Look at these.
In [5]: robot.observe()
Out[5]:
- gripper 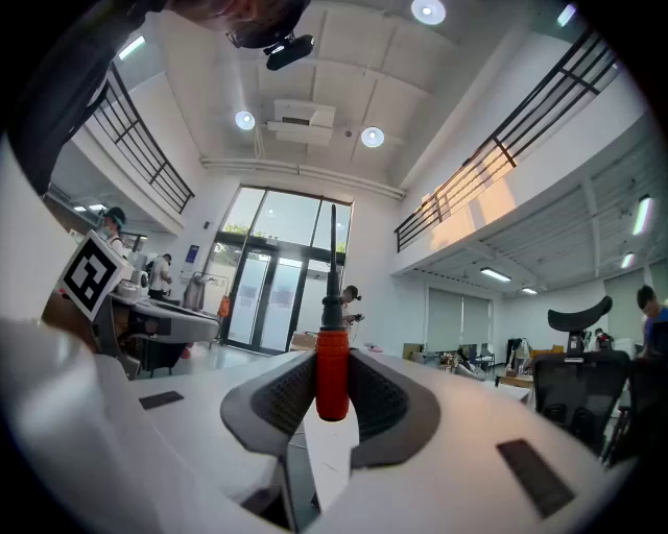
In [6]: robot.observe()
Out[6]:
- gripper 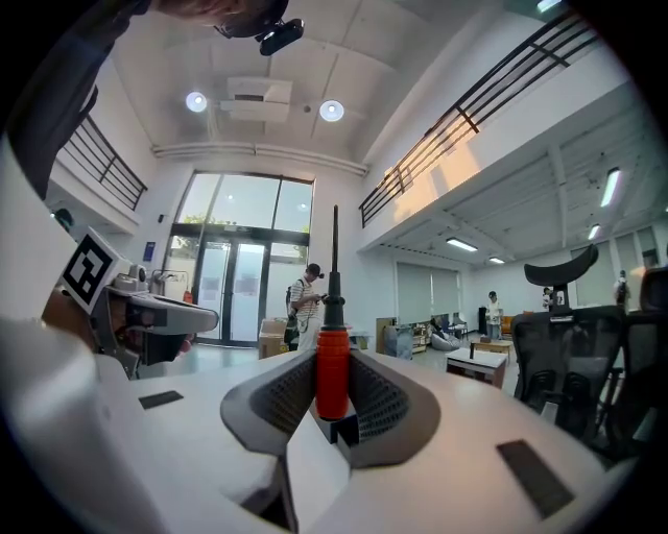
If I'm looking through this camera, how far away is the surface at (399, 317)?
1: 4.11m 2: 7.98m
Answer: 1
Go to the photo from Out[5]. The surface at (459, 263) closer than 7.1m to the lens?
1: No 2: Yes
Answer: 2
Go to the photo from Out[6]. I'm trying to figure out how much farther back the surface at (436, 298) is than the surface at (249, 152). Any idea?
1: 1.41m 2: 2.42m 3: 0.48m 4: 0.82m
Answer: 1
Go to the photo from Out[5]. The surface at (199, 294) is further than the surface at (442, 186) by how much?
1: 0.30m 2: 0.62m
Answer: 2
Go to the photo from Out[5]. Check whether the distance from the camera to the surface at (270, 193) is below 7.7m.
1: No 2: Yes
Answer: 2
